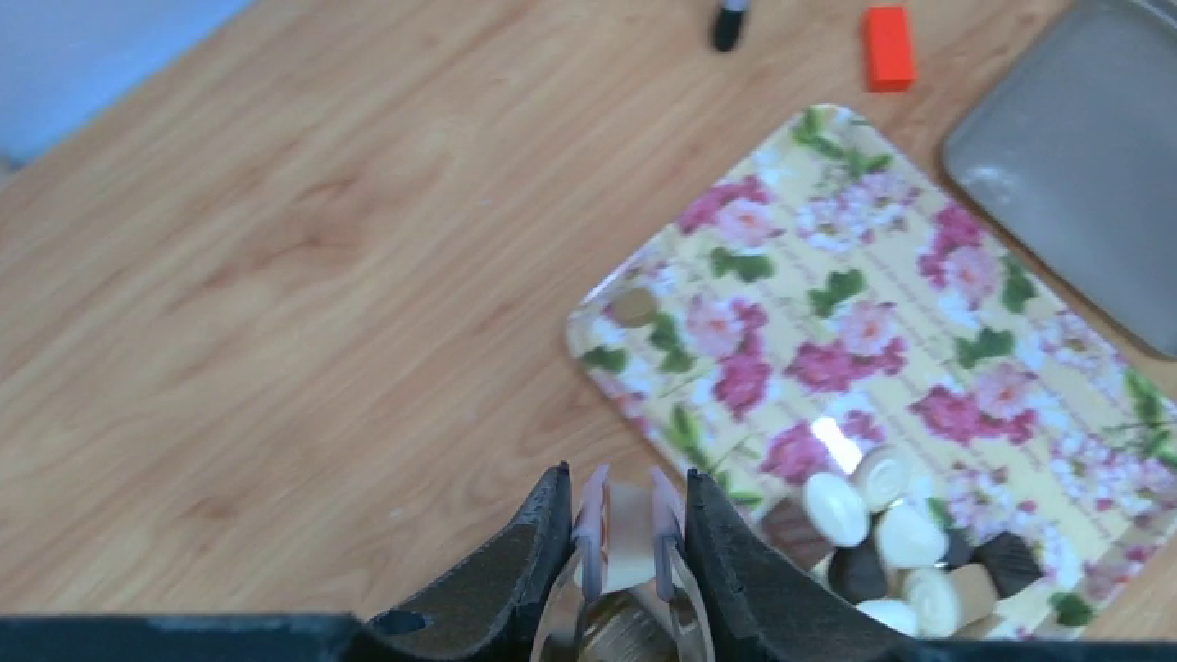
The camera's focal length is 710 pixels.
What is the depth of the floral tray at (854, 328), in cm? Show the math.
Real span ≈ 29.7 cm
Edges: (684, 211), (1106, 603)
Apparent span = √((1106 − 684)² + (603 − 211)²) = 576 px
Depth = focal length × real span ÷ apparent span = 710 × 29.7 ÷ 576 = 36.6 cm
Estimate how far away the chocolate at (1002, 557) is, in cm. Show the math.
Real span ≈ 2.7 cm
Edges: (992, 540), (1022, 588)
Apparent span = √((1022 − 992)² + (588 − 540)²) = 57 px
Depth = focal length × real span ÷ apparent span = 710 × 2.7 ÷ 57 = 33.6 cm
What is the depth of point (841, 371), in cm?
38.5
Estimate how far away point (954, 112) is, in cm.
42.2
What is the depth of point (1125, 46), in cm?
42.9
